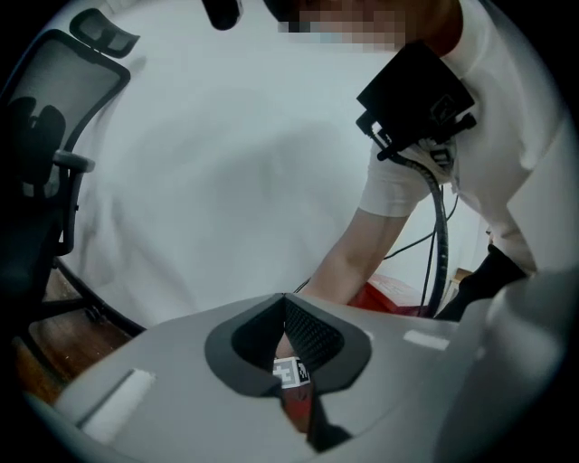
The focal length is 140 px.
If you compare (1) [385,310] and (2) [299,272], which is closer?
(1) [385,310]

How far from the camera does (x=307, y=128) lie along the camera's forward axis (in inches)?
12.15

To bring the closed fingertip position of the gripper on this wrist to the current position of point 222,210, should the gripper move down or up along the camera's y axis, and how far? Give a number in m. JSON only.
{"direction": "up", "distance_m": 0.101}

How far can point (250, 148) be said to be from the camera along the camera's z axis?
29.0 cm

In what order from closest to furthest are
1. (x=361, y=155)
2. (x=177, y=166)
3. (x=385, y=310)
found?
1. (x=385, y=310)
2. (x=177, y=166)
3. (x=361, y=155)

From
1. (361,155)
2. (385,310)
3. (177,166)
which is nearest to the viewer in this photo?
(385,310)

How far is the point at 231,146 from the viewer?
279mm

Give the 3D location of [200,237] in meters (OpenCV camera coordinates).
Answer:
(-0.206, 0.015, 0.287)

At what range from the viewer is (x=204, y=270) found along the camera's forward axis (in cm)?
29.8

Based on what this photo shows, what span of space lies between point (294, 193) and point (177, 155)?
1.000 feet

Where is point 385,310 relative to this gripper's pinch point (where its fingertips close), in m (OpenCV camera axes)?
(0.156, 0.081, 0.072)

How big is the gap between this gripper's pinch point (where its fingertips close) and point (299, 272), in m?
0.24

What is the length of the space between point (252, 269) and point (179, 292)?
22.3 centimetres

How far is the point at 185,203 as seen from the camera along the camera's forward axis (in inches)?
10.61

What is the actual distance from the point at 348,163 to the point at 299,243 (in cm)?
26.5

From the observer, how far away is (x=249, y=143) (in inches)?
11.30

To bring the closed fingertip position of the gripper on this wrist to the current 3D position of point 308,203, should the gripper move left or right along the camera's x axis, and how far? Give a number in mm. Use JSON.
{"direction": "right", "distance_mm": 43}

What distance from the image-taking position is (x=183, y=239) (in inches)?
10.95

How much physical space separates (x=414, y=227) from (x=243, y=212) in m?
0.61

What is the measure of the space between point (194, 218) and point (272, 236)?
7.49 inches

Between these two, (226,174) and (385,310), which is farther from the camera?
(226,174)

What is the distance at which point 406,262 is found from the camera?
43.2cm

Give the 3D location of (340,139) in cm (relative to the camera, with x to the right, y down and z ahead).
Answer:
(14.7, -25.9, 33.0)

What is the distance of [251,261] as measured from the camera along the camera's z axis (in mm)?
317

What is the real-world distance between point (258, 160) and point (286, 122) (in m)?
0.13

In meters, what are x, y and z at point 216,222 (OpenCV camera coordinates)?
(-0.165, -0.018, 0.292)
